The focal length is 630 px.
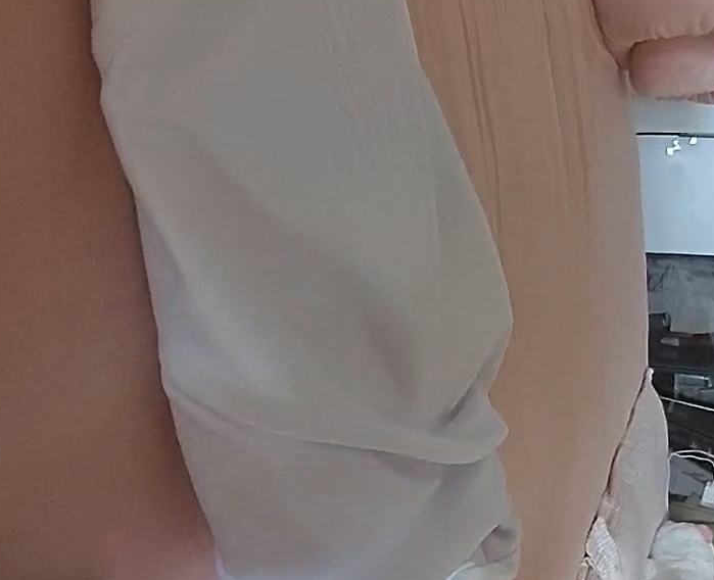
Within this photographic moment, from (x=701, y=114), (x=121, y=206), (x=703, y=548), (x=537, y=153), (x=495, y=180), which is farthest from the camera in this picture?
(x=701, y=114)

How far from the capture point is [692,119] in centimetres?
174.1

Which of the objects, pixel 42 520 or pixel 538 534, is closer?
pixel 42 520

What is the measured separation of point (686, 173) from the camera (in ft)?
5.88

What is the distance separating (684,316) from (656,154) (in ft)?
1.75

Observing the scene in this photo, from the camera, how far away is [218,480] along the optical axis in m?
0.12

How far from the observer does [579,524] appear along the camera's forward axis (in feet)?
2.05

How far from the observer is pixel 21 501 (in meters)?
0.10

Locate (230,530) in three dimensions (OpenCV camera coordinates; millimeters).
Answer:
(-25, 47, 118)

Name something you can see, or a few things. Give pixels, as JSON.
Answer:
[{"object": "garment", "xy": [313, 298]}]

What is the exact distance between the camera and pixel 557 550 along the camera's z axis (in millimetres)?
513

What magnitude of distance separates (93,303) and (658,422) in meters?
1.24

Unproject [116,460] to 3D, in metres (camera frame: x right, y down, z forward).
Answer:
(-0.048, 0.032, 0.116)

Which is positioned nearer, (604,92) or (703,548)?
(604,92)

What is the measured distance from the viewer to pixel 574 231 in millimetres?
540

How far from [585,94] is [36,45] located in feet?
2.12

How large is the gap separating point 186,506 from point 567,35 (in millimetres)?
599

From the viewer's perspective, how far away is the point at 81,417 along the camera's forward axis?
109mm
